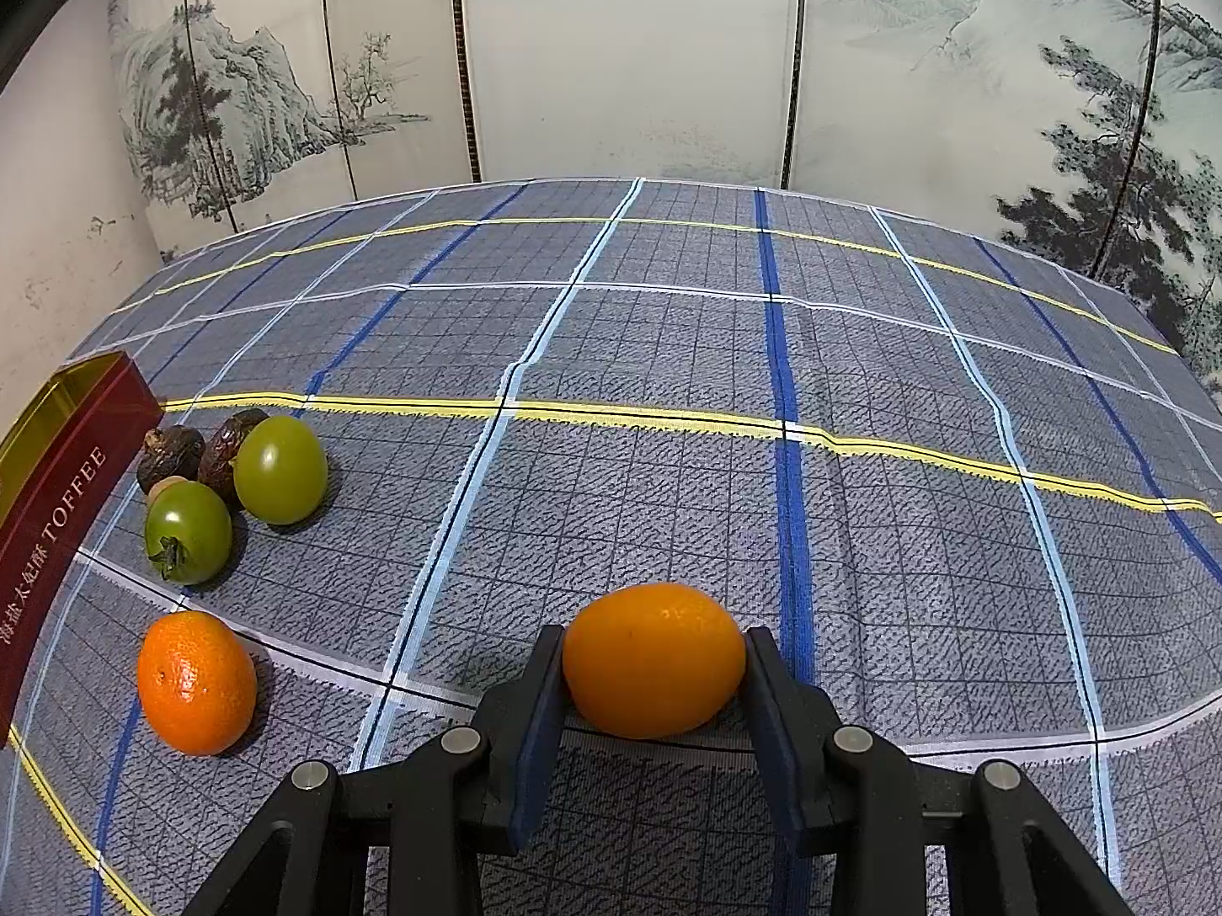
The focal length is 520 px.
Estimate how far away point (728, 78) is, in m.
0.528
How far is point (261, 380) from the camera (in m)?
0.212
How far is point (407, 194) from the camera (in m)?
0.420
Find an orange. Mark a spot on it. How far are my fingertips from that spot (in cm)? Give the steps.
Where the fingertips would meet: at (655, 652), depth ≈ 12.9 cm
Orange: at (654, 657), depth ≈ 9.6 cm
Forward = object depth − fingertip depth = 9.6 − 12.9 = -3.3 cm
Right of the fingertips ≈ 0.0 cm
Down from the fingertips ≈ -0.8 cm
Straight-line distance = √(forward² + right² + down²) = √((-3.3)² + 0.0² + (-0.8)²) = 3.4 cm
